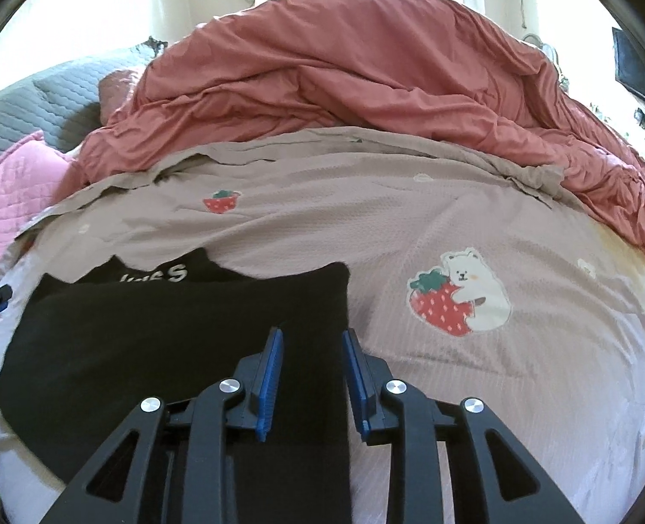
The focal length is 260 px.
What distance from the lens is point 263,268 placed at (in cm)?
24.3

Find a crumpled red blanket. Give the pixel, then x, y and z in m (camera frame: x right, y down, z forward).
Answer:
(357, 84), at (0.066, -0.318, 0.389)

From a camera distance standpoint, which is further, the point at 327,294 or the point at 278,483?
the point at 327,294

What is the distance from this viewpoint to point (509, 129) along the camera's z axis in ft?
1.095

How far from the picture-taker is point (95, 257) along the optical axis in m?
0.278

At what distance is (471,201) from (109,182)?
2.128 feet

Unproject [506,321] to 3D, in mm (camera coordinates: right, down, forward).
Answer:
(152, 47, 174)

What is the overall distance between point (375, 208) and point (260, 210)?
134 millimetres

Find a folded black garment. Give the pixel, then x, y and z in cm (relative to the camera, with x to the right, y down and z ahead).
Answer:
(164, 341), at (-11.6, 5.8, 16.3)

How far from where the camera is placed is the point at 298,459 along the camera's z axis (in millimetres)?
108

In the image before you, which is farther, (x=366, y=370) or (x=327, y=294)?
(x=327, y=294)

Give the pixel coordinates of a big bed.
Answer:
(529,375)

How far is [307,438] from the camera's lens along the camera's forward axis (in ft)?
0.381

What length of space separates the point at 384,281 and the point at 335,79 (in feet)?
1.262

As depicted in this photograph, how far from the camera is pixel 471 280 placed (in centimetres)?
20.8

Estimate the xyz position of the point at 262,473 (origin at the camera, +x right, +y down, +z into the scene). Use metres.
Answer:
(-0.030, 0.109, 0.101)

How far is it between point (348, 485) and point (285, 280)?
5.88 inches

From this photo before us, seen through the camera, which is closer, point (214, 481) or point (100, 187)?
point (214, 481)

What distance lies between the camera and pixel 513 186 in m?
0.344

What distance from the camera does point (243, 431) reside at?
61 mm
